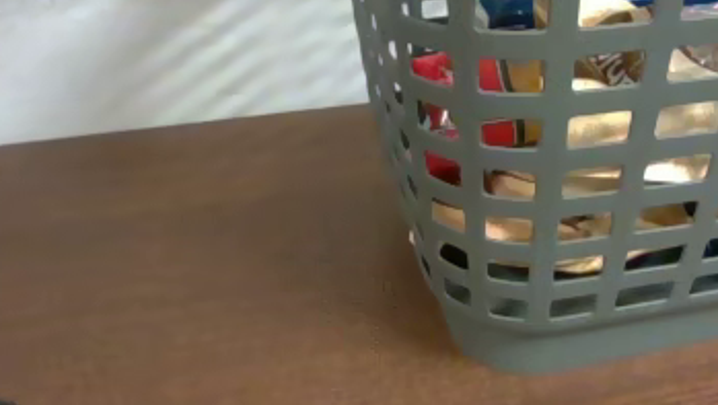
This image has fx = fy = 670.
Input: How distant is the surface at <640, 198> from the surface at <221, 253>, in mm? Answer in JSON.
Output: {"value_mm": 267}
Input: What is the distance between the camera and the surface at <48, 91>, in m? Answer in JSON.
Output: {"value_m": 0.59}
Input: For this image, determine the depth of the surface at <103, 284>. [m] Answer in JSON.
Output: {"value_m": 0.42}
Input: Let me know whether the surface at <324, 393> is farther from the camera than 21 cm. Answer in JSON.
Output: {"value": true}
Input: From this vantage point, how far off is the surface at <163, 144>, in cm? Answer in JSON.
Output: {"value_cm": 58}
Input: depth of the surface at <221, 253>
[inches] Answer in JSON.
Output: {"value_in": 17}
